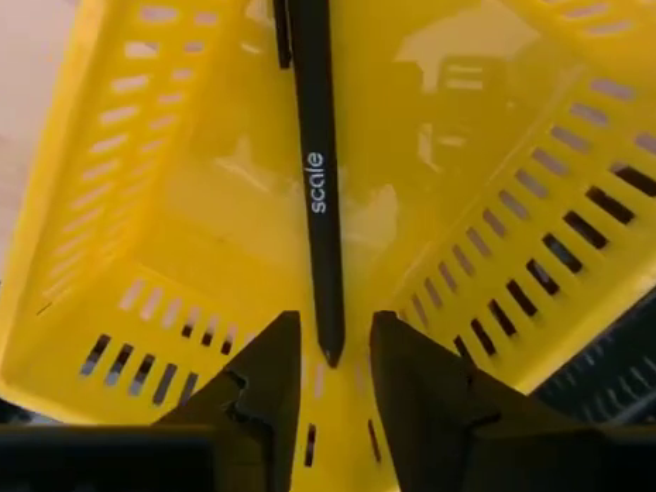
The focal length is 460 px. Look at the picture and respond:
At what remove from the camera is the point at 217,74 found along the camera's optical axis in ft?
0.40

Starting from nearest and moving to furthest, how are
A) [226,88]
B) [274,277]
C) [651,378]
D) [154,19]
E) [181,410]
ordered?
[181,410], [154,19], [226,88], [274,277], [651,378]

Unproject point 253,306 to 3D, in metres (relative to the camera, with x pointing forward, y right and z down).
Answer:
(0.159, -0.026, 0.021)

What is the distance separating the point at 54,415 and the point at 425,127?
12.3 cm

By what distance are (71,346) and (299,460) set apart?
0.07 metres

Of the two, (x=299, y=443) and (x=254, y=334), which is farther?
(x=254, y=334)

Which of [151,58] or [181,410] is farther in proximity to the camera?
[151,58]

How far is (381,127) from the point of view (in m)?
0.13

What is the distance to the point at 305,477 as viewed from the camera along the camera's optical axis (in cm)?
13.1

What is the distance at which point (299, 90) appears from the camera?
4.64 inches

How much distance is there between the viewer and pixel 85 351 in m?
0.12

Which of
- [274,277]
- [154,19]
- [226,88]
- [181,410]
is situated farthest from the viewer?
[274,277]

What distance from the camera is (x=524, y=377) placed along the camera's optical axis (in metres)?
0.10

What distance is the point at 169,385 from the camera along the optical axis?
0.420 ft

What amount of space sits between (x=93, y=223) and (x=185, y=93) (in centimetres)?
4.1

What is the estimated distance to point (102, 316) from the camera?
12.9 centimetres

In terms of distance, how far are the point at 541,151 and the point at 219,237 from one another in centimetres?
9.7

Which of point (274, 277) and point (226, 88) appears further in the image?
point (274, 277)

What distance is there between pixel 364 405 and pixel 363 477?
0.02 metres

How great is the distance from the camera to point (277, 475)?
0.07 meters

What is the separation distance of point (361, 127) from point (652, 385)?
0.490ft

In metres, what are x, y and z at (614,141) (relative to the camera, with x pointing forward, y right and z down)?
(0.109, 0.065, -0.024)

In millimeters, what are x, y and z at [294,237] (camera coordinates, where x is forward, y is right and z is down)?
(147, -11, -3)
